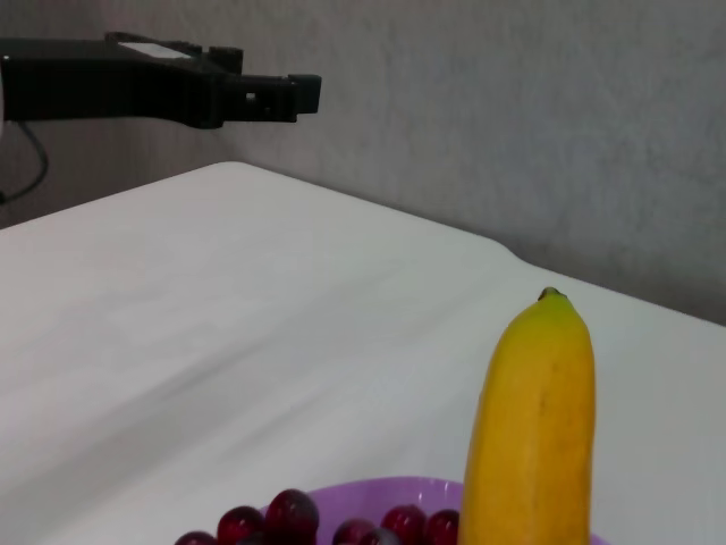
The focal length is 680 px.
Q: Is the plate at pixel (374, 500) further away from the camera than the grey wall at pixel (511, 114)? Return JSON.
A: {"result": false}
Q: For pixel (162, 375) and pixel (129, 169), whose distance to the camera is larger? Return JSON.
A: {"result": "pixel (129, 169)"}
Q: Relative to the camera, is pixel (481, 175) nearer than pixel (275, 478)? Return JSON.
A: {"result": false}
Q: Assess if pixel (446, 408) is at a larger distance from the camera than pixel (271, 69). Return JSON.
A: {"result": false}
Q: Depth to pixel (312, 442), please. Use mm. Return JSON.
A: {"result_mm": 412}
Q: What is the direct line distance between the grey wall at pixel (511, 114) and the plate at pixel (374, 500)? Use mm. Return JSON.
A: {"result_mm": 384}
